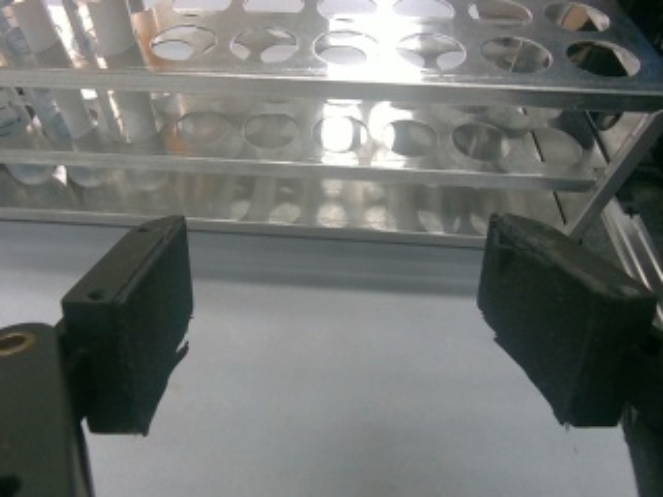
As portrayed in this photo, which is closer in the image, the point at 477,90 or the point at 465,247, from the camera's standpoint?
the point at 477,90

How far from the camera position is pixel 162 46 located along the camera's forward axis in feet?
0.41

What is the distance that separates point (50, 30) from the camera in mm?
125

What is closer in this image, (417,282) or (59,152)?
(59,152)

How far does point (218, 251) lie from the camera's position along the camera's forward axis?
0.17 m

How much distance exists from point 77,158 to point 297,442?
0.11 m

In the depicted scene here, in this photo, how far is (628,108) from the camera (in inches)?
4.97

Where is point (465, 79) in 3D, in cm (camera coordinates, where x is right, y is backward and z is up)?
(3.5, -12.0, 4.4)

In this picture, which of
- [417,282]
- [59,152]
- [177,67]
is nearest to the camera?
[177,67]

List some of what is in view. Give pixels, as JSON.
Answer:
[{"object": "metal rack", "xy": [301, 135]}]

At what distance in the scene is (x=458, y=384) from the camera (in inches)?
5.76

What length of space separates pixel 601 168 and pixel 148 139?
0.15 meters

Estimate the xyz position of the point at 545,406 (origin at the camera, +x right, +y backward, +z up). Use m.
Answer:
(0.066, -0.143, -0.049)

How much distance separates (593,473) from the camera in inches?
5.20

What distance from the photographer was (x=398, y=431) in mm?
136

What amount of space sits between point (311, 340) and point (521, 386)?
68 mm

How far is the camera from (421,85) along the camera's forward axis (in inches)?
4.70

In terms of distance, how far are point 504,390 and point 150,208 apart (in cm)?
14.0
